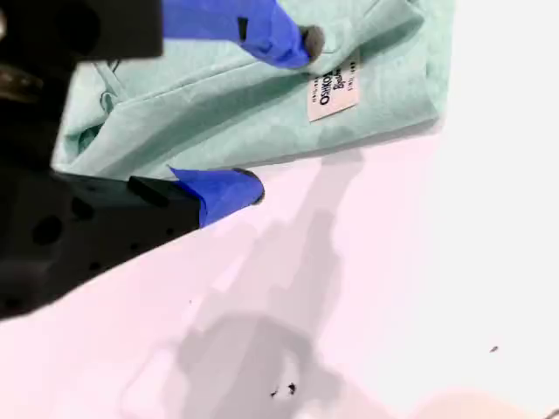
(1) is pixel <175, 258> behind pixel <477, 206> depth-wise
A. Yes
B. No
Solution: A. Yes
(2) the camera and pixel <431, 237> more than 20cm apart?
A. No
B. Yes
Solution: A. No
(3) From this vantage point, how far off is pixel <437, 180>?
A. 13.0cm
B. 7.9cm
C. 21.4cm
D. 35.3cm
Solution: A. 13.0cm
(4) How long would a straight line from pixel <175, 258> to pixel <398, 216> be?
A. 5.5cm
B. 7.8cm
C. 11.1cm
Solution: C. 11.1cm
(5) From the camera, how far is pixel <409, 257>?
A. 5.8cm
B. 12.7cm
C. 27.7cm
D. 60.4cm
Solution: B. 12.7cm
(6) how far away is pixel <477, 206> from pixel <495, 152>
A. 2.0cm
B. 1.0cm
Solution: A. 2.0cm
